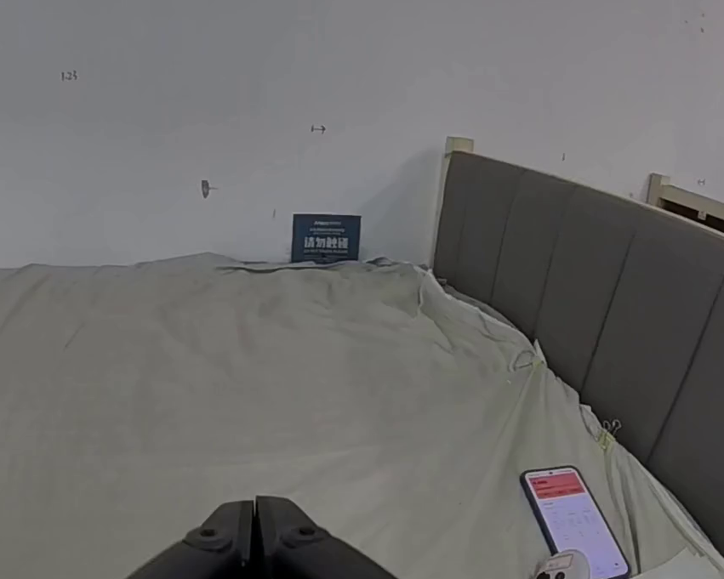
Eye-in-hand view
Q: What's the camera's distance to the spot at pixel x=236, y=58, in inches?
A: about 40.2 in
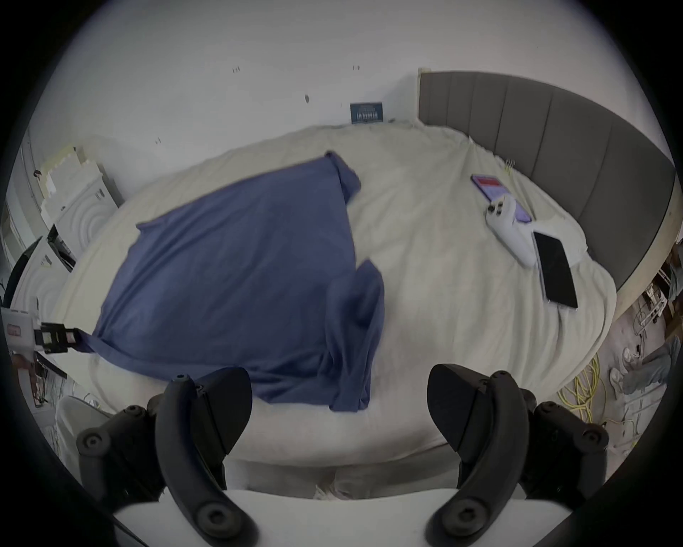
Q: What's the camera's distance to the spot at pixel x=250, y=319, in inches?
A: about 8.2 in
